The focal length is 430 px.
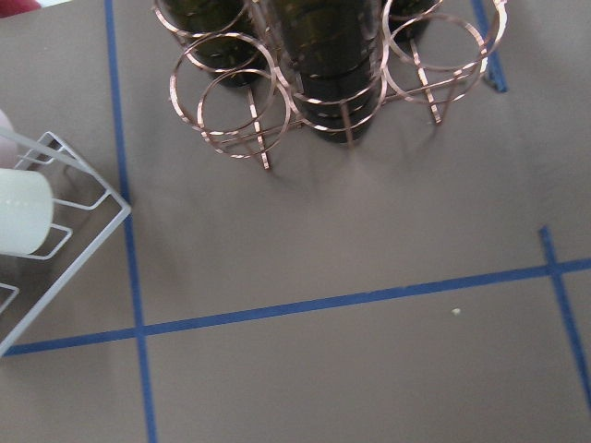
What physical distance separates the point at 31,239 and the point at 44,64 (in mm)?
254

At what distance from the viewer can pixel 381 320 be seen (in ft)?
1.310

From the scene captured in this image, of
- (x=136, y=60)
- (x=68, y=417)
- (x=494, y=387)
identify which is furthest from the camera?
(x=136, y=60)

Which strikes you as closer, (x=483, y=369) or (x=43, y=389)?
(x=483, y=369)

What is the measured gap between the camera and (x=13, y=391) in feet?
1.454

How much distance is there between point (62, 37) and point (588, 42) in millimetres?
565

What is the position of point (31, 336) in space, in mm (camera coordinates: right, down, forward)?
(-277, 118, 450)

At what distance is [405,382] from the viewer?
388 millimetres

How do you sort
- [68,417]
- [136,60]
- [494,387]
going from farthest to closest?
1. [136,60]
2. [68,417]
3. [494,387]

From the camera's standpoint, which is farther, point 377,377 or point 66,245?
point 66,245

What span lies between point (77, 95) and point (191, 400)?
35.6cm

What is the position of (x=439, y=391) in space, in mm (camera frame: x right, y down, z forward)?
(128, 150, 383)

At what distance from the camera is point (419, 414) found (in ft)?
1.255

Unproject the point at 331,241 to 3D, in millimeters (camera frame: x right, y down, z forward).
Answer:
(34, 17, 418)

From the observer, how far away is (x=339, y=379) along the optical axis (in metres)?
0.397

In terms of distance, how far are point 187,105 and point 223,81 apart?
0.047 metres

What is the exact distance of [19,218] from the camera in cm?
35.0

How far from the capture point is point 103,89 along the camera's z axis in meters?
0.483

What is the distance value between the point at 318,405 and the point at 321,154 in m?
0.241

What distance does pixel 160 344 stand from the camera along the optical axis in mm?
427

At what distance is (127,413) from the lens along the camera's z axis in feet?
1.383

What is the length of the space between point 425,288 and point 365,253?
0.208 ft
